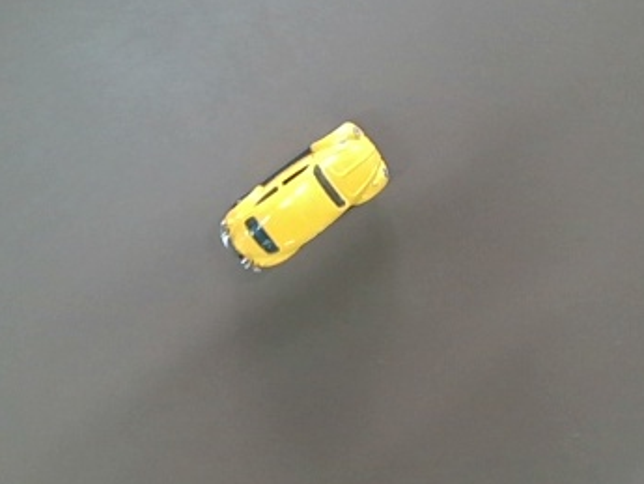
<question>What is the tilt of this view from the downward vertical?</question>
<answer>roughly 12 degrees</answer>
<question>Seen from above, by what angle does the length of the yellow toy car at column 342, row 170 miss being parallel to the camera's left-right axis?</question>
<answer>roughly 35 degrees</answer>
